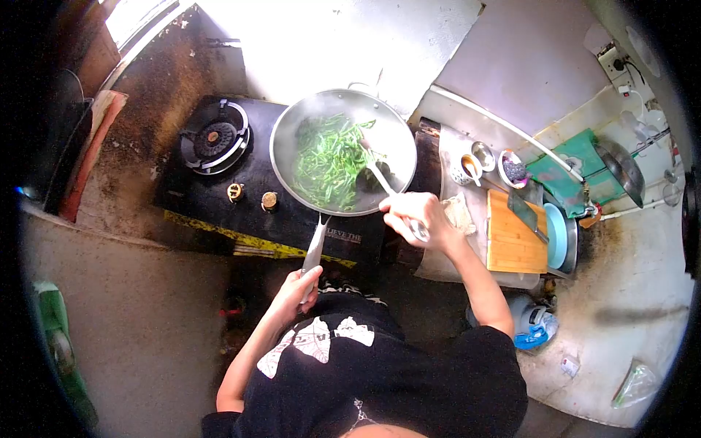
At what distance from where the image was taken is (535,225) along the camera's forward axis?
68.8 cm

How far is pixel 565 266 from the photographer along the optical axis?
0.799 metres

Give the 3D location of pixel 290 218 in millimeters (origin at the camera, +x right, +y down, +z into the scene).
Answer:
(-188, -12, 592)

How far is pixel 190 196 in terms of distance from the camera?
54.6cm

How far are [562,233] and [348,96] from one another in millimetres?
1257

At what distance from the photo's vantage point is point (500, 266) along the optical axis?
23.85 inches

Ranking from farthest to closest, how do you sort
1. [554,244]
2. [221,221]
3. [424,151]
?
[554,244] > [424,151] > [221,221]

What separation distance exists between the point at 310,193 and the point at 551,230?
4.073ft

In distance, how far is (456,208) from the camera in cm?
64.3

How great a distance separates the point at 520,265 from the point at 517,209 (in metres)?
0.213

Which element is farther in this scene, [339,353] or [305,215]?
[305,215]

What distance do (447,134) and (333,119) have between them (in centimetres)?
40.2

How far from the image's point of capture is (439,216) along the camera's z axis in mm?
333

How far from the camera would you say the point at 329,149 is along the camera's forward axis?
559 millimetres

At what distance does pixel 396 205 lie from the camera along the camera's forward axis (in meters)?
0.357

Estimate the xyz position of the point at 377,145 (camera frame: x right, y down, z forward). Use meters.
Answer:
(0.049, -0.215, 0.598)

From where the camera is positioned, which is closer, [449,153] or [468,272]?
[468,272]

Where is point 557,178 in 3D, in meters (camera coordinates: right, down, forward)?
(0.894, -0.201, 0.702)

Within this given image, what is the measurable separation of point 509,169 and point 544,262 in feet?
1.408

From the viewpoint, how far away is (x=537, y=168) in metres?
0.708

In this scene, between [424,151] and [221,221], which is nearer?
[221,221]

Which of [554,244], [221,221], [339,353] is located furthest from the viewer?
[554,244]

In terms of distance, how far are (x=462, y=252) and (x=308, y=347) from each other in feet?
0.890
